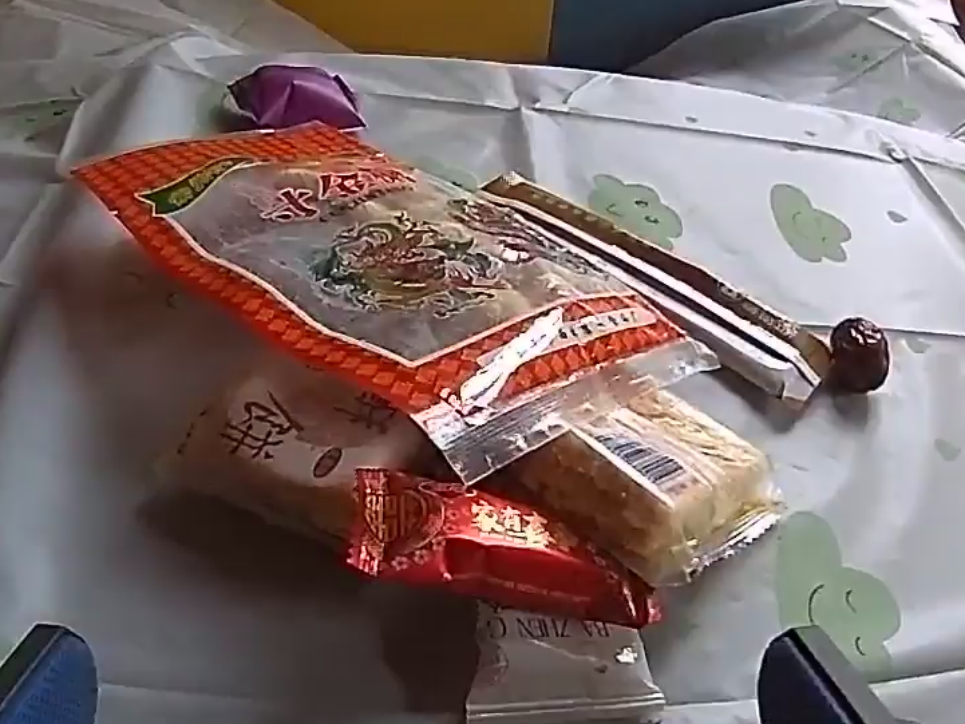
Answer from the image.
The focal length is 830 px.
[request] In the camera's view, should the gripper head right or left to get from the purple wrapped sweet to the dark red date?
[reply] right
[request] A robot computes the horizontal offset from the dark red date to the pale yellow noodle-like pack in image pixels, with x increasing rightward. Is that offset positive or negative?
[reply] negative
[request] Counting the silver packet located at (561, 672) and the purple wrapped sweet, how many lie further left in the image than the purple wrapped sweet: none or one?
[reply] none
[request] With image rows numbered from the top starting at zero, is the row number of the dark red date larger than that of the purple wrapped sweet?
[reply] yes
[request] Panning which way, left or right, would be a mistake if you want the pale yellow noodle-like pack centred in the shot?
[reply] left
